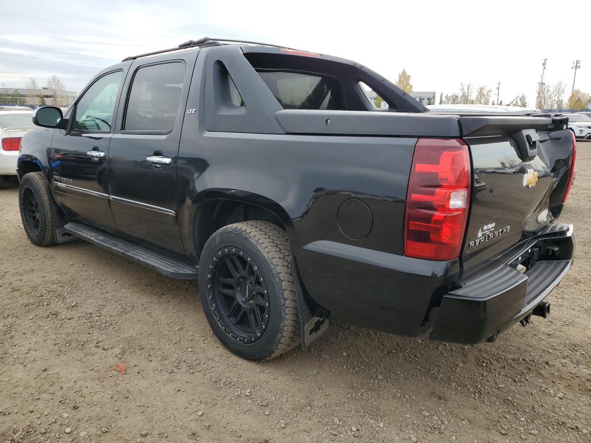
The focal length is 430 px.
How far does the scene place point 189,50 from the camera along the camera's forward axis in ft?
9.52

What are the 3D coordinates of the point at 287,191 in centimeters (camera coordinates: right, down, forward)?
(-4, -15, 215)

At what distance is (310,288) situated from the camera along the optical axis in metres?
2.21

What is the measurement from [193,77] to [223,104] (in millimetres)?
333

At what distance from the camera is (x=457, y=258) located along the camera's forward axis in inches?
72.1

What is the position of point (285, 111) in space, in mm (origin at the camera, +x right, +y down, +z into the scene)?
(-52, -582, 2264)

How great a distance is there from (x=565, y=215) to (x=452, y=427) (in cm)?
551

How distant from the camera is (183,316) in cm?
321

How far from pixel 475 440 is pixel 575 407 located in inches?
25.3

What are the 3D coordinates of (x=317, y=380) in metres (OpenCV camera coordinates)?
(0.13, 0.92, 2.47)

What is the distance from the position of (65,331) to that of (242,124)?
1.91 metres

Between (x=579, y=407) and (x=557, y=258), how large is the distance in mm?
847

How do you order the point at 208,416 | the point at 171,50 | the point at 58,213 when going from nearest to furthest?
the point at 208,416
the point at 171,50
the point at 58,213

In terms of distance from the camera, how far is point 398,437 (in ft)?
6.68

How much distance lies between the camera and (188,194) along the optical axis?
8.80 feet

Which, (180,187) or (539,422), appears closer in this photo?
(539,422)

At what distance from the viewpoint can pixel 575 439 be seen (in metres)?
2.01

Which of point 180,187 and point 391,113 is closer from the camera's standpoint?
point 391,113

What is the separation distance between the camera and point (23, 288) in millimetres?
3674

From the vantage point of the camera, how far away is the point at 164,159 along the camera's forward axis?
2.82 meters

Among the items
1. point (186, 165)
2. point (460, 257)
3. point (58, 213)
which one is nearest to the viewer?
point (460, 257)

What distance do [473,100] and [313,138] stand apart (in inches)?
2819

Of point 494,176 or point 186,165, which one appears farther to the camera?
point 186,165
